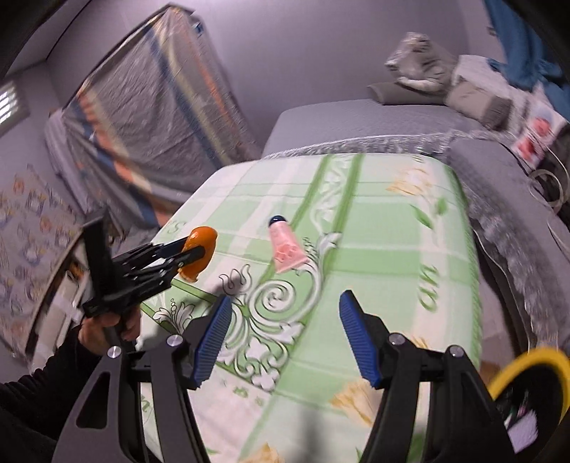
For point 337,214 and point 432,282, which is farther from the camera? Reply in plain English.
In terms of distance to the camera, between point 337,214 and point 432,282 the larger belongs to point 337,214.
For point 331,63 and point 345,190, which is farther from the camera? Reply in plain English.
In terms of distance to the camera, between point 331,63 and point 345,190 the larger belongs to point 331,63.
For point 382,208 and point 286,111, which is farther from the camera? Reply in plain English.
In terms of distance to the camera, between point 382,208 and point 286,111 the larger belongs to point 286,111.
Tell me the distance from the viewpoint to point 120,137. Answer in mm. Reply in plain English.
Point 120,137 sits 1219 millimeters from the camera.
Now find how far point 120,137 is from point 331,63. Answer in mm. Reply in plain English.
Taking depth into account, point 331,63 and point 120,137 are 1784 millimeters apart.
How far are point 382,208 and point 432,282 from each other (mm)? Reply in plain English.
Point 382,208 and point 432,282 are 160 millimeters apart.
